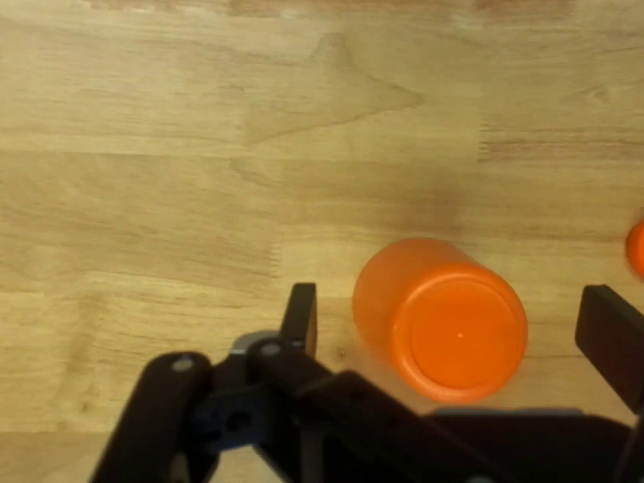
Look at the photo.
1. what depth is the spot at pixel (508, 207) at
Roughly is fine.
27 cm
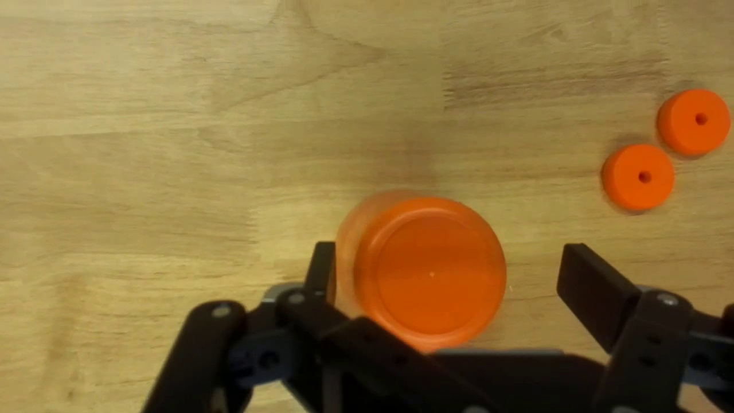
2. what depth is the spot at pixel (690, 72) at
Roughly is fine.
25 cm
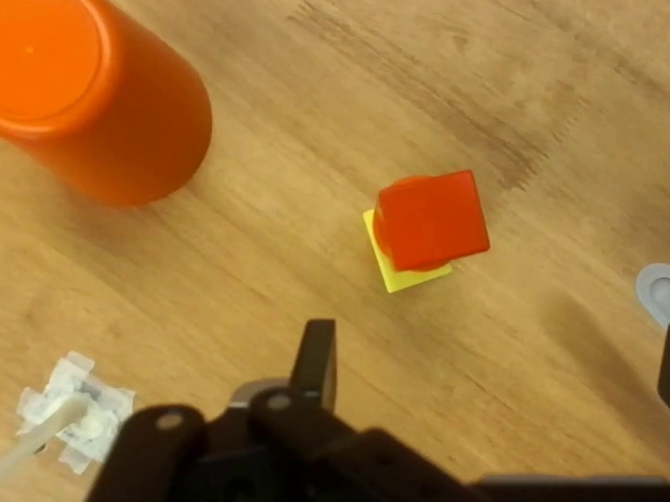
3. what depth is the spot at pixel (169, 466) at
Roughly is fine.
10 cm
